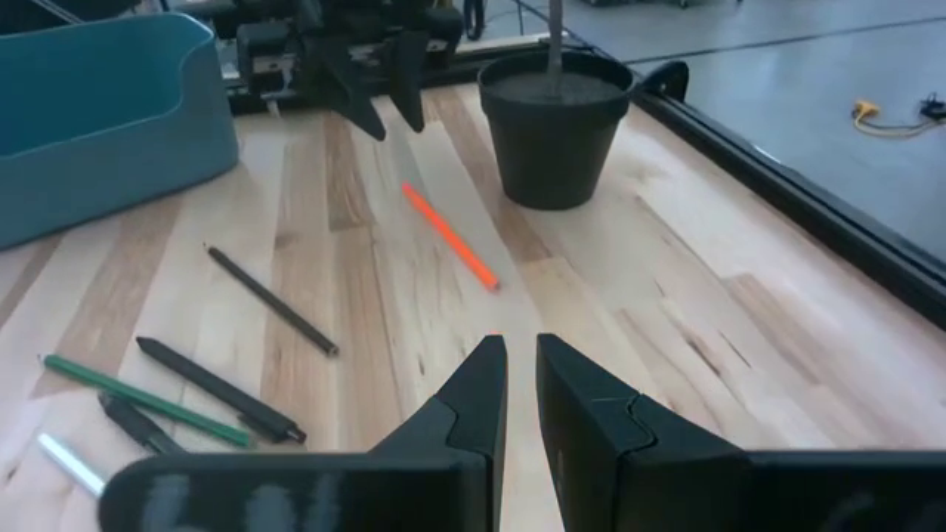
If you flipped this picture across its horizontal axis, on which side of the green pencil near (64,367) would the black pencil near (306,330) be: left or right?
right

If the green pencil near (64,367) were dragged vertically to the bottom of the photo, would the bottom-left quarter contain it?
yes

